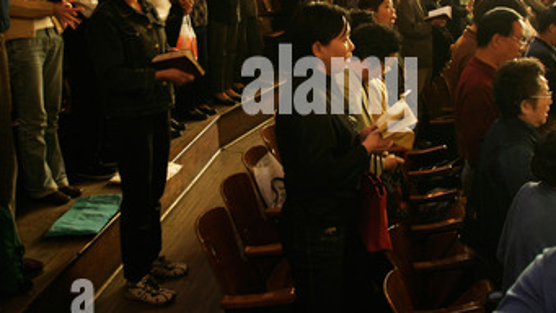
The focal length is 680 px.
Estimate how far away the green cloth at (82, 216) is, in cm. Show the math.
Edges: (44, 236), (120, 196)
True size: about 40.6 cm
Apparent size = sqrt((120 - 44)^2 + (236 - 196)^2) = 86 px
Distance = focal length * true size / apparent size = 680 * 40.6 / 86 = 321.0 cm
